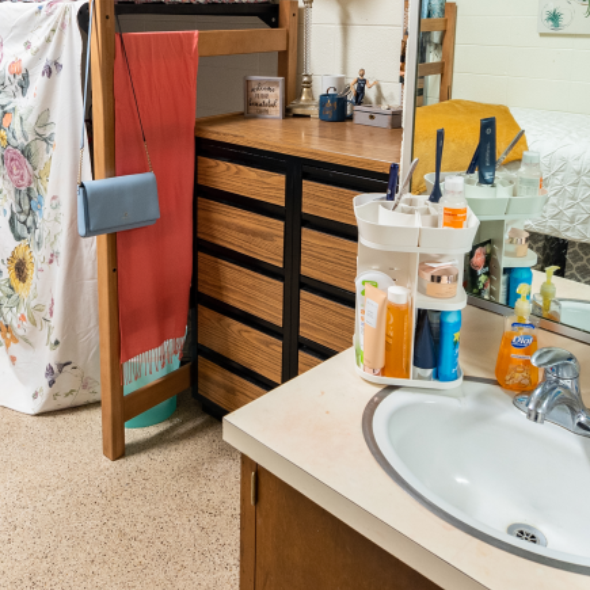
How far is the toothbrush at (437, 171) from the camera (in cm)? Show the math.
Opposite edges: (443, 129), (434, 203)
True span across the line of sight: about 12.9 cm
Apparent span = sqrt((443 - 434)^2 + (203 - 129)^2) = 75 px
Focal length: about 810 px
Depth = focal length * true span / apparent span = 810 * 12.9 / 75 = 139.3 cm
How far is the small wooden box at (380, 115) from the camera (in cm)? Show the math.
Opposite edges: (353, 115), (401, 118)
True span across the line of sight: about 14.7 cm
Apparent span = sqrt((401 - 353)^2 + (118 - 115)^2) = 48 px
Depth = focal length * true span / apparent span = 810 * 14.7 / 48 = 248.1 cm
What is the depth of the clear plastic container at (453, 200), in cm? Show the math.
Opposite edges: (450, 173), (456, 228)
True span across the line of sight: about 9.1 cm
Apparent span = sqrt((456 - 450)^2 + (228 - 173)^2) = 55 px
Depth = focal length * true span / apparent span = 810 * 9.1 / 55 = 134.0 cm
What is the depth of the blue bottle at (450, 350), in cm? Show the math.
Opposite edges: (451, 311), (447, 381)
True span across the line of sight: about 11.4 cm
Apparent span = sqrt((451 - 447)^2 + (381 - 311)^2) = 70 px
Depth = focal length * true span / apparent span = 810 * 11.4 / 70 = 131.9 cm
